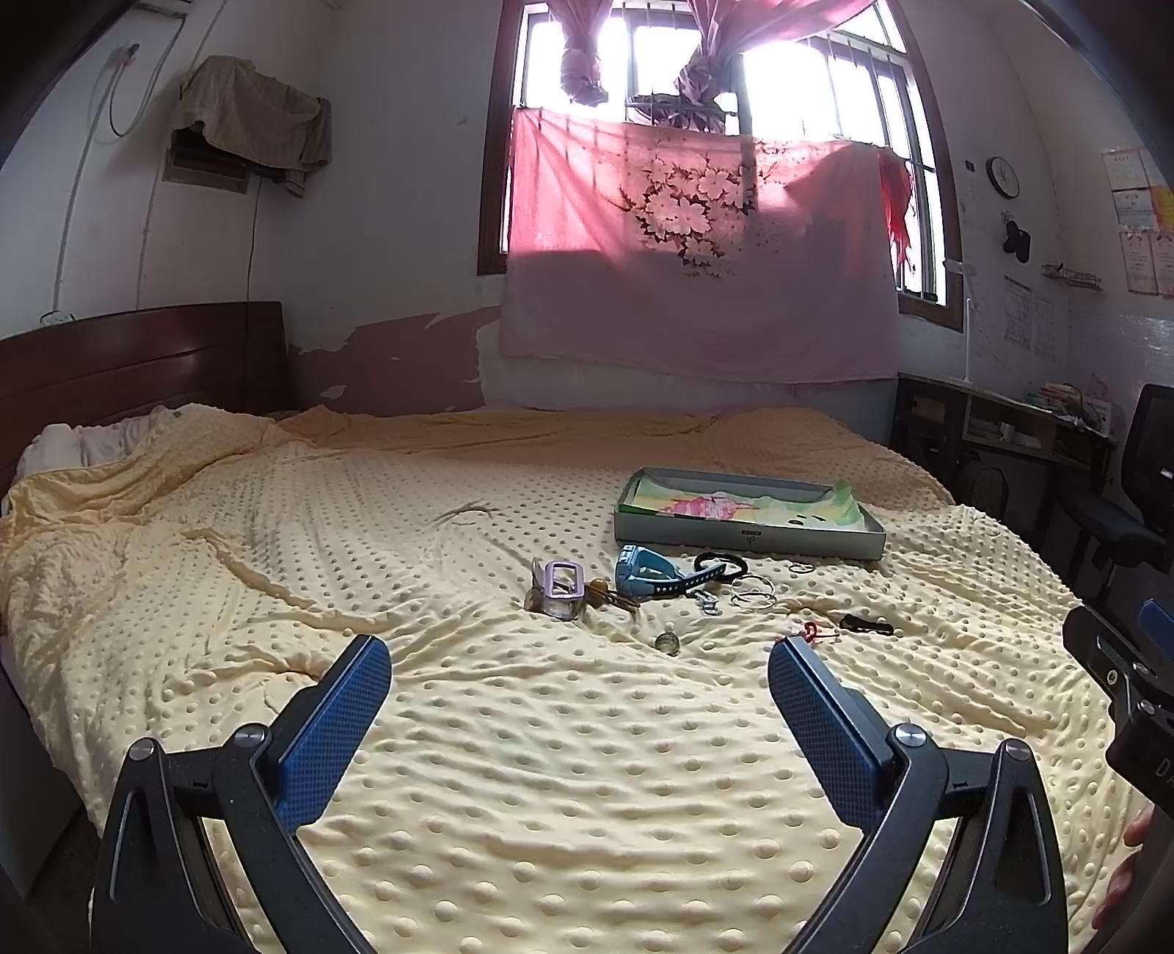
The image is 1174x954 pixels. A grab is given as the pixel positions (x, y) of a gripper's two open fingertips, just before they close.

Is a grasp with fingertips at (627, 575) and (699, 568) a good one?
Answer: No

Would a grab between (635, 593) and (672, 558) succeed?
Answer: Yes

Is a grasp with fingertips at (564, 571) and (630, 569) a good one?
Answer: No

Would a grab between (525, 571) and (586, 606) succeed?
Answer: Yes

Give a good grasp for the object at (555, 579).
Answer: [[523, 587], [594, 585]]

